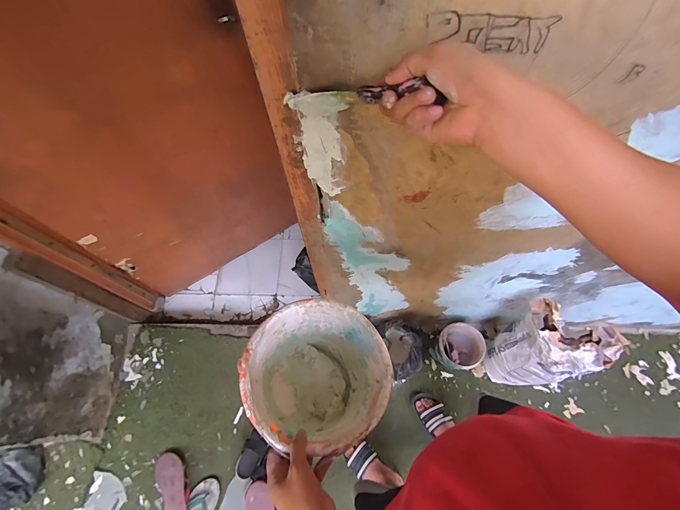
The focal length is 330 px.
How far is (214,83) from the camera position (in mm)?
1033

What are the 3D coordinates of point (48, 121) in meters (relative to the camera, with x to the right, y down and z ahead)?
(-0.727, -0.334, 0.831)

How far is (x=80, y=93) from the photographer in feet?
2.80

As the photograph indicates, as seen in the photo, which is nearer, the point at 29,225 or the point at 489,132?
the point at 489,132

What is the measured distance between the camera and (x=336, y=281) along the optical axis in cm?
100.6

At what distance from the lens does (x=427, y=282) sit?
1.01m

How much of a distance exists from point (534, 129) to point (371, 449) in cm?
126.2

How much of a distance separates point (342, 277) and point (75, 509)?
1.34m

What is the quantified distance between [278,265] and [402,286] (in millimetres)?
757

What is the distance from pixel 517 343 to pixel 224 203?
1200 mm

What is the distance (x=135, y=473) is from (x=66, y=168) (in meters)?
1.13

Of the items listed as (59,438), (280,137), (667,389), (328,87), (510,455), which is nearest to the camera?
(510,455)

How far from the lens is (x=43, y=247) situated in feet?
3.19

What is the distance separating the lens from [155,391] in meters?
1.35

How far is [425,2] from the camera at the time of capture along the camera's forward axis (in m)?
0.32

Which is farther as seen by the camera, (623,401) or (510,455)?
(623,401)

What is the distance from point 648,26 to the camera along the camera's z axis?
1.081 feet

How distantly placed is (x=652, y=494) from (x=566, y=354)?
86.2 cm

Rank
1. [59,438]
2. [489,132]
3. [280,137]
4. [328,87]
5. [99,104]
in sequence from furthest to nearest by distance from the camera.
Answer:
[59,438], [99,104], [280,137], [328,87], [489,132]

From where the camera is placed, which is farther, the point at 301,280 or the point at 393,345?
the point at 301,280

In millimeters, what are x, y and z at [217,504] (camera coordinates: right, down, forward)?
(-440, 901, 1200)

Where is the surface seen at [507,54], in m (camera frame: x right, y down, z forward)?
(0.187, -0.223, 0.361)

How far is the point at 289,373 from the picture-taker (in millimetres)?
676
